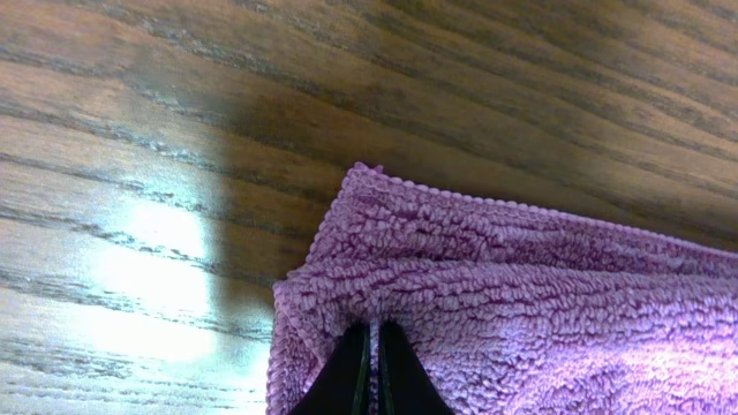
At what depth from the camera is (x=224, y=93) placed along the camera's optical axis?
0.08 metres

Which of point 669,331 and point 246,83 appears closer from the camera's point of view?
point 246,83

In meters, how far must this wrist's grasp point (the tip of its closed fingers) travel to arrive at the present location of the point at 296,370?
0.02

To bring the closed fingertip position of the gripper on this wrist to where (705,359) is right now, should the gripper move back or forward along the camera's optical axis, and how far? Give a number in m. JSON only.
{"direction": "forward", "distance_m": 0.018}

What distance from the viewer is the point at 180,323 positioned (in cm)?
8.9

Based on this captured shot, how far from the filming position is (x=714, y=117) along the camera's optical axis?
0.320 ft

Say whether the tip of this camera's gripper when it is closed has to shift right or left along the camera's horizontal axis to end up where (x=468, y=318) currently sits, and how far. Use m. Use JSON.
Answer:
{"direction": "right", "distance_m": 0.025}

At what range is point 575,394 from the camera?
109 mm

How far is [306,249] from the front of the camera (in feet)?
0.29

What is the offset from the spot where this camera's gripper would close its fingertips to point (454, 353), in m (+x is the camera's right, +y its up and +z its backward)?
(0.022, -0.003, 0.000)

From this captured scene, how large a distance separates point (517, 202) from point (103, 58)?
0.312 feet

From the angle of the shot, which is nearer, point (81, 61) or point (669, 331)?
point (81, 61)

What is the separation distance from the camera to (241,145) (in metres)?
0.08

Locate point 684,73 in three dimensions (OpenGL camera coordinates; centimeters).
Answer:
(7.8, 3.4, -9.2)

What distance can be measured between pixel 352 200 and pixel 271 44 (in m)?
0.04

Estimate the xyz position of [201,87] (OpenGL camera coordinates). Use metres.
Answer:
(-0.034, 0.024, -0.075)

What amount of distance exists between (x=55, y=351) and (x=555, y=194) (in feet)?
0.41

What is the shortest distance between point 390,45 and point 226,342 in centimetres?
8.0

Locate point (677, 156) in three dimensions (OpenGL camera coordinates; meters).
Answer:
(0.082, 0.014, -0.099)

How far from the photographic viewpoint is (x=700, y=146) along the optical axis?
100mm

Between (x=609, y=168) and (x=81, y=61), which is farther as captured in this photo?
(x=609, y=168)

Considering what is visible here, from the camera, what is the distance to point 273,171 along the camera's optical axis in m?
0.08

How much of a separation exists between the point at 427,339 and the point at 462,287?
16 mm

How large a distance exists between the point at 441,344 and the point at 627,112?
0.245 ft

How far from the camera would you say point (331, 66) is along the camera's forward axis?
7.8 cm
